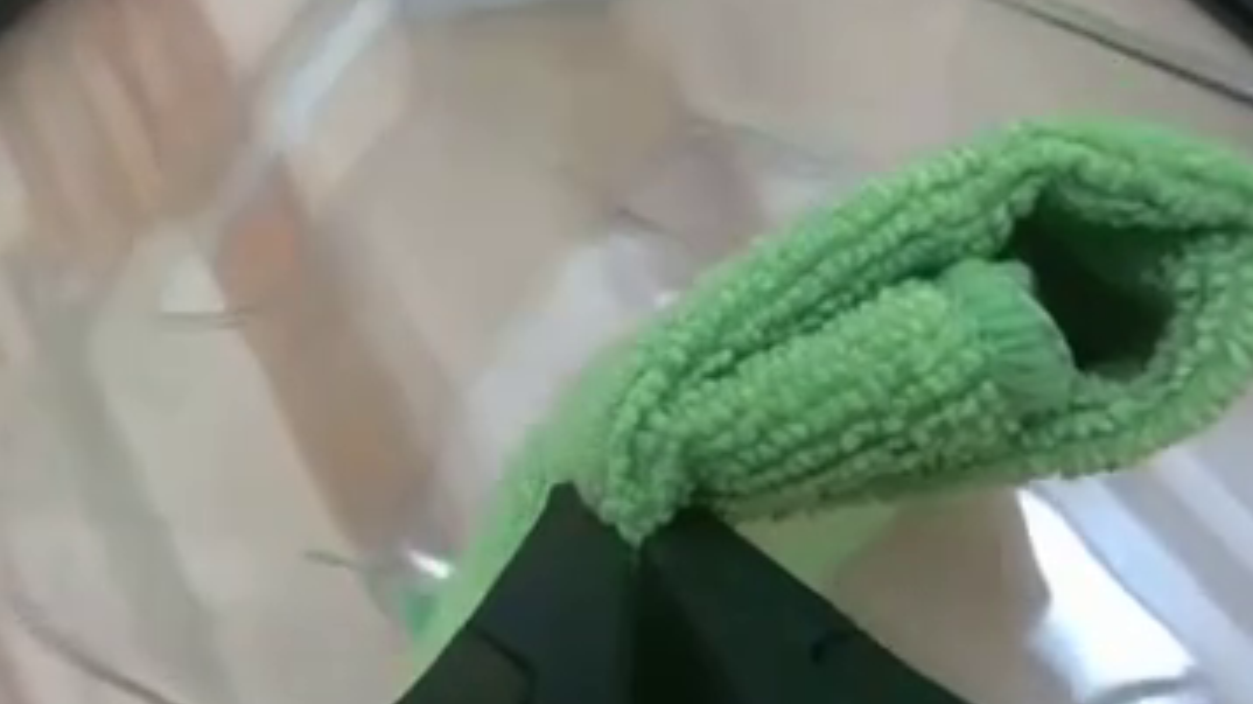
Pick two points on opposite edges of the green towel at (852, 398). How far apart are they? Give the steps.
Real span ≈ 2.6 cm
Endpoints: (785, 232), (893, 499)
Apparent span = √((893 - 785)² + (499 - 232)²) = 288 px
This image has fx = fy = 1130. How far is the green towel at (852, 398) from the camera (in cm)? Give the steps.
Distance from the camera = focal length · real span / apparent span = 1130 · 2.6 / 288 = 10.2 cm
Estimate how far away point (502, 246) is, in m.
0.289
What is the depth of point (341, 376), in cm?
29.4
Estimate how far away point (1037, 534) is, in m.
0.224
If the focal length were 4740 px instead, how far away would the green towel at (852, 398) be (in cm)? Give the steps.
Distance from the camera = focal length · real span / apparent span = 4740 · 2.6 / 288 = 42.8 cm
